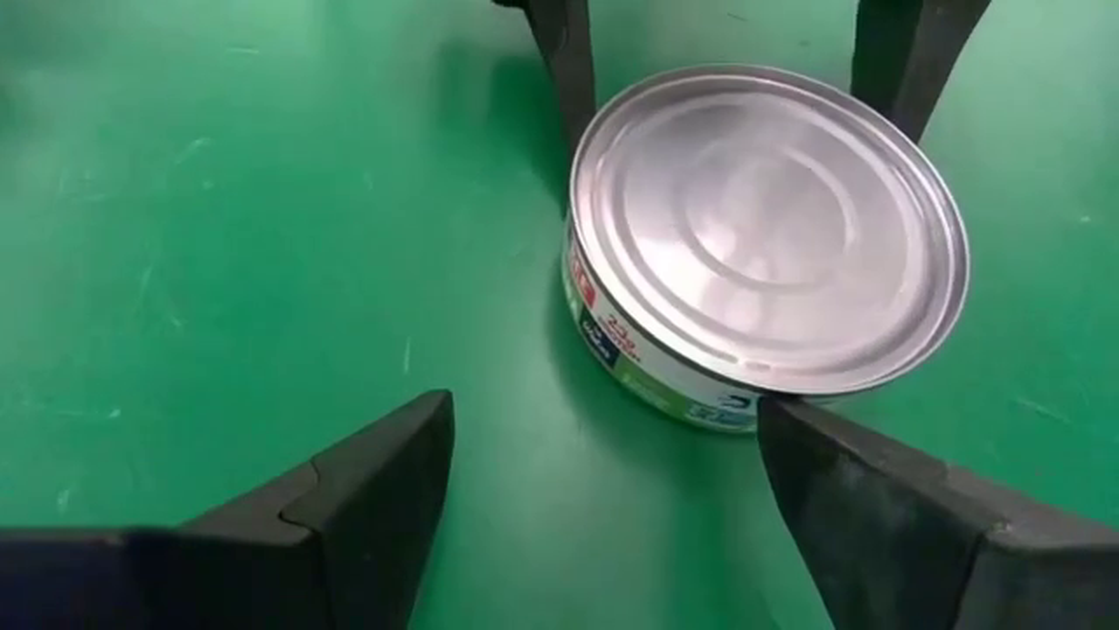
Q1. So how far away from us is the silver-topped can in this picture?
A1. 0.112 metres

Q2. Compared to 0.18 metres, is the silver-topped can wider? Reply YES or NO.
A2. NO

